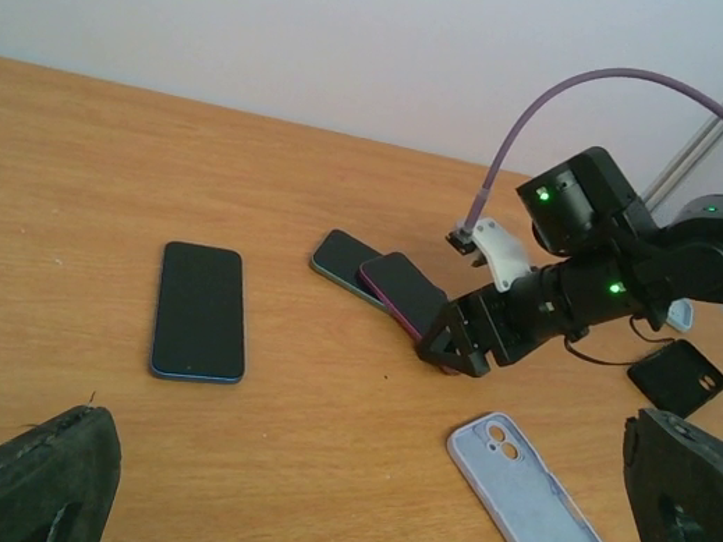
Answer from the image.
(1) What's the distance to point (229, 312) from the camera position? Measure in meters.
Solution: Looks like 0.466m.
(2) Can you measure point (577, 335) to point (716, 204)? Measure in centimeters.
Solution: It's about 14.0cm.
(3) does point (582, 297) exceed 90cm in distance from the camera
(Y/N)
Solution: N
